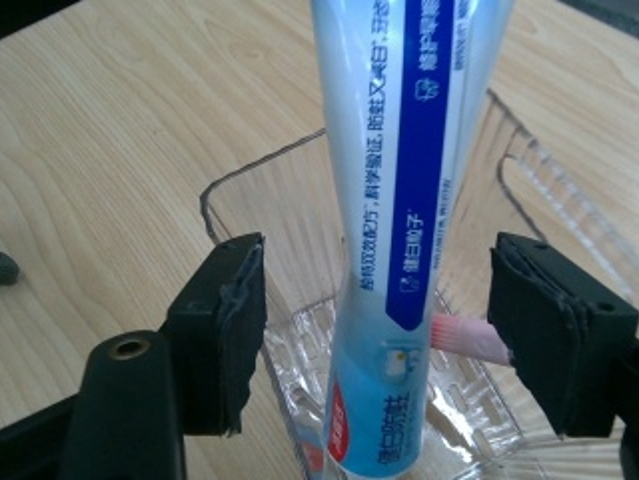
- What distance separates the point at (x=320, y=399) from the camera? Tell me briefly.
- Looking through the camera, the point at (x=320, y=399) is about 19.7 centimeters away.
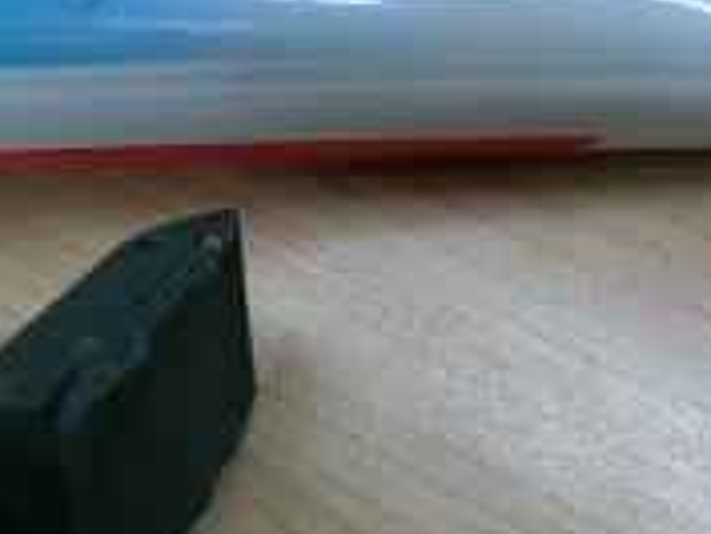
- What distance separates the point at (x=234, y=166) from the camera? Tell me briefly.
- Looking through the camera, the point at (x=234, y=166) is about 12.3 centimeters away.
